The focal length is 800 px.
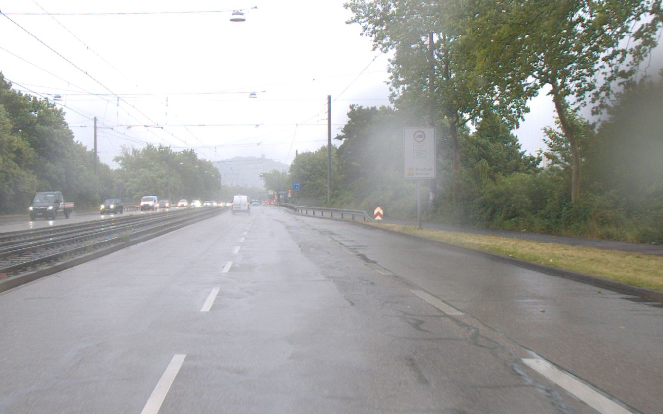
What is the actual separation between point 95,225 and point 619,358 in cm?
3988

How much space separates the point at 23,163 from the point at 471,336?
7539cm

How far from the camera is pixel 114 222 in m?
50.7

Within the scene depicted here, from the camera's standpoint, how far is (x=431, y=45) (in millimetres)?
44756

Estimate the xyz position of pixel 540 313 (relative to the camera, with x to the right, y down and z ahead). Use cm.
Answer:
(291, 142, 1132)

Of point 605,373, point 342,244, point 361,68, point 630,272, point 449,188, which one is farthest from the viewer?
point 449,188

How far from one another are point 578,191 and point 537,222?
250 cm

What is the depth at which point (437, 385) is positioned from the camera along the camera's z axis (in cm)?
682

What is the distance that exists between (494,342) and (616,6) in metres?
13.8

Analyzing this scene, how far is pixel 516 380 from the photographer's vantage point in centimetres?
708

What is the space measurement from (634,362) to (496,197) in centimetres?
3401

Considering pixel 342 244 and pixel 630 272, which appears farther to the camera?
pixel 342 244

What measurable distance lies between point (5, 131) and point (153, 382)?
72.4 meters

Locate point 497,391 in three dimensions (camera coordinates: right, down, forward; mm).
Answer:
(1363, 1453, 6689)

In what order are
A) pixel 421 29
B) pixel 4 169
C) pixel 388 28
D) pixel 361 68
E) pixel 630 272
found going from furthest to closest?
pixel 4 169 → pixel 388 28 → pixel 421 29 → pixel 361 68 → pixel 630 272

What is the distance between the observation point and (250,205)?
248ft

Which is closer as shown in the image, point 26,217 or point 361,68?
point 361,68

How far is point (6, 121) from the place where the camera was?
73.2 metres

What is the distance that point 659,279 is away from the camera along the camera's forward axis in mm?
15055

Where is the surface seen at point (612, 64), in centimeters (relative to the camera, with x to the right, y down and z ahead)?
(1008, -490, 2916)

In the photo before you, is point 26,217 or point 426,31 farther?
point 26,217

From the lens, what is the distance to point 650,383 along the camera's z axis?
281 inches

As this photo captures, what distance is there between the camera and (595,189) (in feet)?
115
